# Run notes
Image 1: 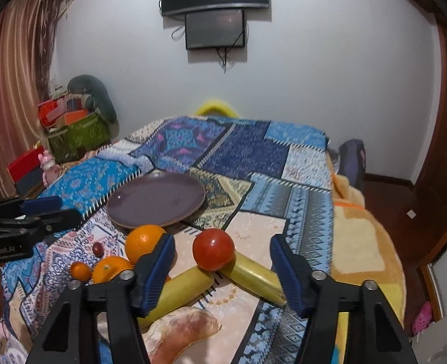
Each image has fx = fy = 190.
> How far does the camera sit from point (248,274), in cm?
20.3 cm
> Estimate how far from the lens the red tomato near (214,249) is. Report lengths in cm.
19.2 cm
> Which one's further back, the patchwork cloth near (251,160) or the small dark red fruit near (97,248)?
the patchwork cloth
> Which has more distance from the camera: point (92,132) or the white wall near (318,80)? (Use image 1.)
point (92,132)
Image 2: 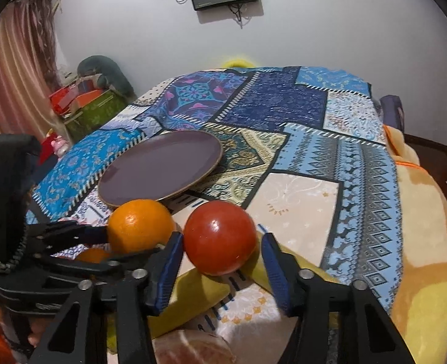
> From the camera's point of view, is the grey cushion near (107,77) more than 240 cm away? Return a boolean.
false
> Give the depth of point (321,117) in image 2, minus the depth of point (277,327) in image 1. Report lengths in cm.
14.5 cm
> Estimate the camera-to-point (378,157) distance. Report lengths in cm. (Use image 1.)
126.6 cm
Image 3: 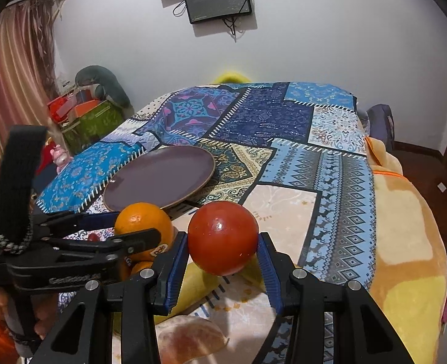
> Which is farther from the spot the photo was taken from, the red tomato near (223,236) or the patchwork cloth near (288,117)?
the patchwork cloth
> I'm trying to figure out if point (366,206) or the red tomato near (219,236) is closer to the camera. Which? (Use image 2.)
the red tomato near (219,236)
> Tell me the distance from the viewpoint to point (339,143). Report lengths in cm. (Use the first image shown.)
129.4 cm
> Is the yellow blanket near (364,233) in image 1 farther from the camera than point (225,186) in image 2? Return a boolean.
true
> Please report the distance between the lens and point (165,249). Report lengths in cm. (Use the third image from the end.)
9.6 cm
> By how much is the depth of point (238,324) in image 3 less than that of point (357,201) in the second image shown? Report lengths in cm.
3.3 cm
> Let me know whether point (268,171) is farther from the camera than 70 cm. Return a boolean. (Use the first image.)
false
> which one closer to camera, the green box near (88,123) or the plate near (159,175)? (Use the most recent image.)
the plate
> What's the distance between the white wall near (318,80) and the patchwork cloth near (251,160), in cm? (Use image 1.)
106.0 cm
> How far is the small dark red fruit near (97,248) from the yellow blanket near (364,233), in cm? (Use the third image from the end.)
45.7 cm
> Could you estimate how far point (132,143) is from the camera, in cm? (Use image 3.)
41.2 cm
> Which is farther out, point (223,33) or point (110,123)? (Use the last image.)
point (110,123)
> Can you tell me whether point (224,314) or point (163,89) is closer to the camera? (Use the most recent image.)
point (224,314)
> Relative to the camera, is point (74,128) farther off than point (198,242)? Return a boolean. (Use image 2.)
true
